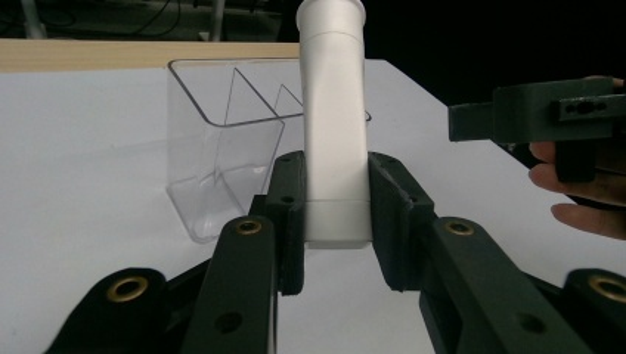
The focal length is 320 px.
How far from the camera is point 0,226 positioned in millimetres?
183

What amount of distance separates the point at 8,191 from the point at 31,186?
11 mm

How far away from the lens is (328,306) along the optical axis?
21.3 centimetres

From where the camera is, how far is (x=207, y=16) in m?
1.91

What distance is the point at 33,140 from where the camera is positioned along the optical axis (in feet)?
0.76

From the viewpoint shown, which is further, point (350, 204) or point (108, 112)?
point (108, 112)

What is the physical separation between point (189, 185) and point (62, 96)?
0.573 feet

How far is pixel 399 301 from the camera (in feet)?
0.77

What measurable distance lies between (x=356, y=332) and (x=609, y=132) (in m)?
0.17

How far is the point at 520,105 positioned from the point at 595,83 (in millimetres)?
29

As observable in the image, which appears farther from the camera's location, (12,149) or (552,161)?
(12,149)

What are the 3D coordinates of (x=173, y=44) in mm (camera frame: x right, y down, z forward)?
(-187, -177, 426)

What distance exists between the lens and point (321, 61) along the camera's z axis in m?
0.10

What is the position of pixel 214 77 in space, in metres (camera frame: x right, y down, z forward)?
(-0.062, -0.063, 0.200)

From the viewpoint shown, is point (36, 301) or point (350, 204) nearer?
point (350, 204)

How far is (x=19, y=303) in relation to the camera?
161 mm

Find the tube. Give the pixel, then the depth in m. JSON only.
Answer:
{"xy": [335, 126], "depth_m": 0.092}

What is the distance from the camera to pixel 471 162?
0.42 meters
